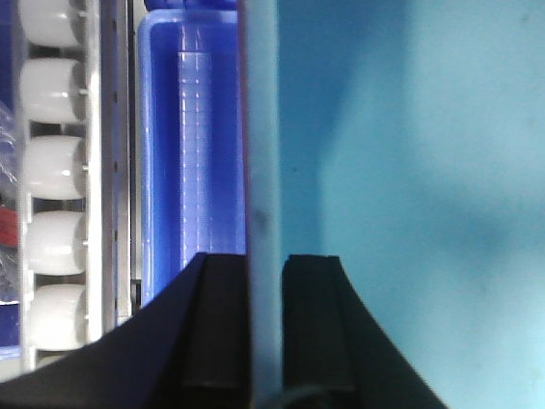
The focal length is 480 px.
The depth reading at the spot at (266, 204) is 94 mm.
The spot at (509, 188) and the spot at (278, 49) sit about 106 mm from each other.
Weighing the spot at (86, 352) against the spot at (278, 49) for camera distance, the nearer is the spot at (86, 352).
